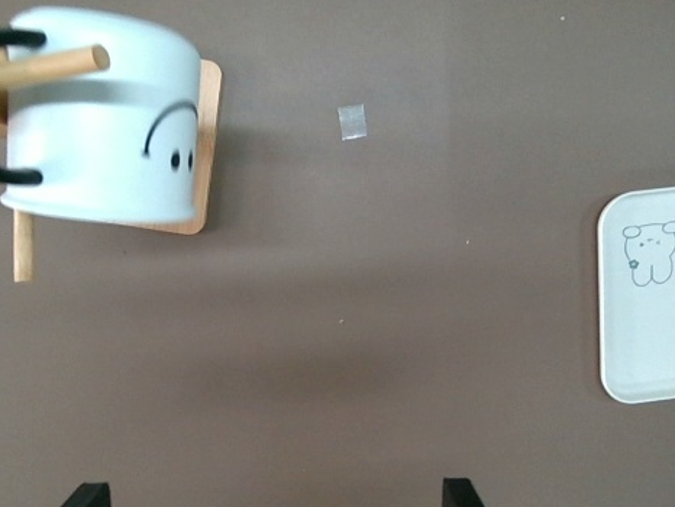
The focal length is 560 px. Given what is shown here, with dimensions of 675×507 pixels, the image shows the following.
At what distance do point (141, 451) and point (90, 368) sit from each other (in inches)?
3.94

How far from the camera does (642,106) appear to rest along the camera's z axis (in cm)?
55.3

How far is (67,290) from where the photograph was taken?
53.2cm

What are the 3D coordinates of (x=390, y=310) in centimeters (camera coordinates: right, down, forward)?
(5.2, 5.7, 55.9)

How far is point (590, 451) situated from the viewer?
595 mm

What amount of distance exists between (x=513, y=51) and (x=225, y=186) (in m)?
0.297

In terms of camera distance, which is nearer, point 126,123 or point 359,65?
point 126,123

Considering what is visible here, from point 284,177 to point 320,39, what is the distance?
0.423 feet

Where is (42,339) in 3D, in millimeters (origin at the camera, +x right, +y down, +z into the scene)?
(-290, 85, 536)

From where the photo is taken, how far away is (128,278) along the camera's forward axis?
535 mm

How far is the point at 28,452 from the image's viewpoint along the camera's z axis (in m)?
0.549

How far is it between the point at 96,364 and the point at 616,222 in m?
0.533

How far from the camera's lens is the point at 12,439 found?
54.6 cm

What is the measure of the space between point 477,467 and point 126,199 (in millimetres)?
484

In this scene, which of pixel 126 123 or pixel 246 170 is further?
pixel 246 170

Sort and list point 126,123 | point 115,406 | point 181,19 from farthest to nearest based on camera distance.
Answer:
point 115,406 → point 181,19 → point 126,123

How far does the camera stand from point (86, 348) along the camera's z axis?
0.540 meters

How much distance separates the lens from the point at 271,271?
21.46 inches

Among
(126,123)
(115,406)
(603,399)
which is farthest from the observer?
(603,399)

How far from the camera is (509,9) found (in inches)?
20.93

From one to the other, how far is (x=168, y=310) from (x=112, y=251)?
7.8 cm

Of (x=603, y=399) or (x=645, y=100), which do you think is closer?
(x=645, y=100)

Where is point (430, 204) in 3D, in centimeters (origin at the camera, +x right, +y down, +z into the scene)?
(9.0, -4.6, 54.9)
